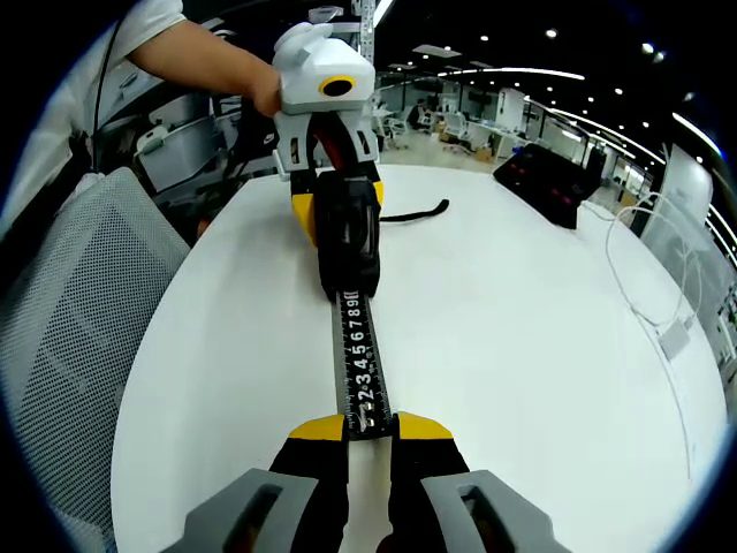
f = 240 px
Input: Am I right that pixel <282, 429> is closer to the camera than the case located at <348, 235>, or not? Yes or no?
Output: yes
Input: Am I right that pixel <235, 206> is closer to the camera than the blade located at <358, 369>, or not? Yes or no?
Output: no
Input: Am I right that pixel <433, 226> is closer to the camera than pixel <415, 313>, or not? Yes or no?
Output: no
Input: Am I right that pixel <279, 121> is closer to the camera than pixel <472, 377>, or not? Yes or no?
Output: no
Input: What distance is there between pixel <472, 377> and the case located at <348, 235>? Roughly is fine.
Output: approx. 127 mm
Input: How far does pixel <448, 105> lie from the point of view of this shot? Roughly is fine.
Output: approx. 3931 mm
Input: Between pixel <448, 105> and the blade located at <358, 369>, what's the distance? Roughly is fine.
Output: approx. 5798 mm
